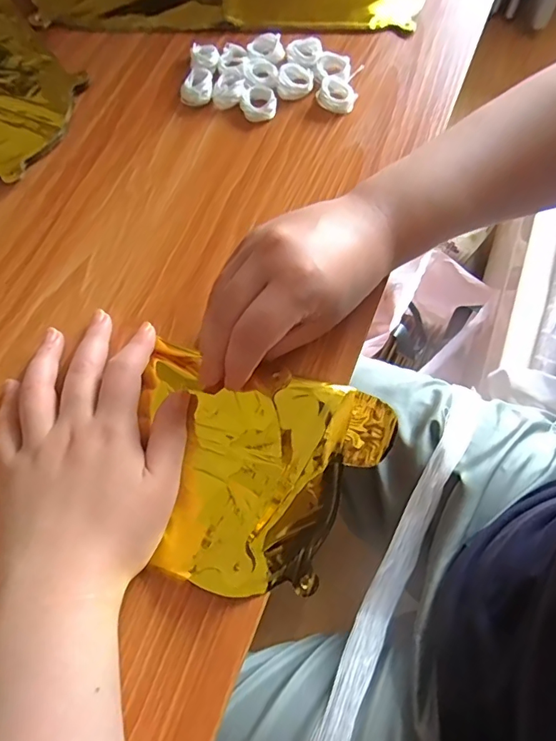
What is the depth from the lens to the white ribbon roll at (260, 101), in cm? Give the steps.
Edges: (258, 84), (258, 123)
Actual span parallel to the image plane ≈ 3.1 cm
Span in the image = 123 - 84 = 39 px
Focal length ≈ 480 px
Depth = focal length · actual span / span in the image = 480 · 3.1 / 39 = 38.2 cm
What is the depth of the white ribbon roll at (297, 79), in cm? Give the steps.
Edges: (293, 62), (293, 101)
Actual span parallel to the image plane ≈ 3.1 cm
Span in the image = 101 - 62 = 39 px
Depth = focal length · actual span / span in the image = 480 · 3.1 / 39 = 38.2 cm
